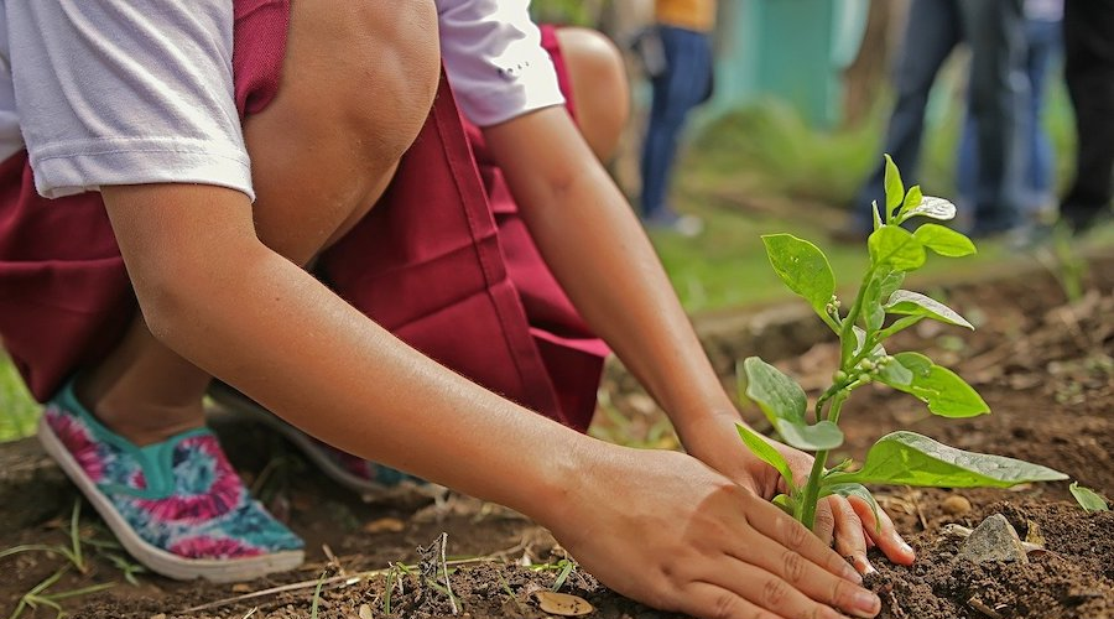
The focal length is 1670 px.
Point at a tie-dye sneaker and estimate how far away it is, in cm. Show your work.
Location: (170, 499)
Endpoints: (41, 420), (291, 568)
Size in the image = √((291 − 41)² + (568 − 420)²) = 291 px
True size ≈ 20.8 cm
Distance = focal length × true size / size in the image = 1670 × 20.8 / 291 = 119.4 cm
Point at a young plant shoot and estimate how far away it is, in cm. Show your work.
Location: (873, 367)
Endpoints: (876, 508), (888, 155)
Size in the image = √((888 − 876)² + (508 − 155)²) = 353 px
True size ≈ 19.8 cm
Distance = focal length × true size / size in the image = 1670 × 19.8 / 353 = 93.7 cm
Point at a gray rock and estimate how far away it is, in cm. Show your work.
Location: (993, 542)
Endpoints: (959, 546), (1020, 541)
Size in the image = √((1020 − 959)² + (546 − 541)²) = 61 px
True size ≈ 3.7 cm
Distance = focal length × true size / size in the image = 1670 × 3.7 / 61 = 101.3 cm
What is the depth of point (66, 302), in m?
1.148
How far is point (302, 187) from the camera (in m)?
1.056
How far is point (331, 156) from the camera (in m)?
1.059
